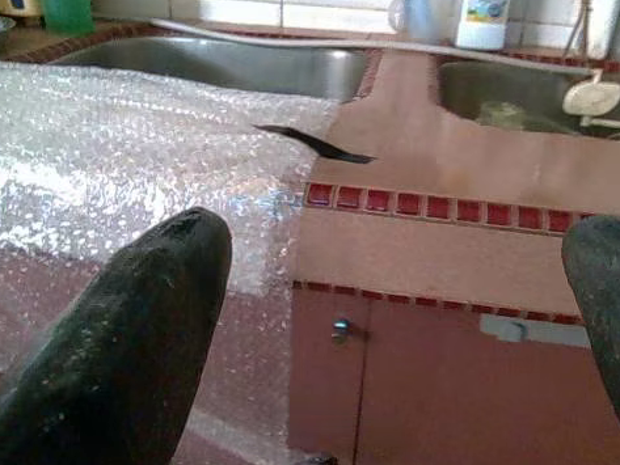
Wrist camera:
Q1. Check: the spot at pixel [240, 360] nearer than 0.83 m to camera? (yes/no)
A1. Yes

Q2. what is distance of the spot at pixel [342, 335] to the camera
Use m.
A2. 0.480 m

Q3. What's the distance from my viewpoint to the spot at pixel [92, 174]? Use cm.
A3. 36.6 cm

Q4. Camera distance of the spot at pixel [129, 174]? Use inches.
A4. 14.2 in

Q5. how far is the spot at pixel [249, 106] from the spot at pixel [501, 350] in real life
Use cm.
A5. 29.7 cm

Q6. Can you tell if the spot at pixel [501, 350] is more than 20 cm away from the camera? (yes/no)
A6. Yes

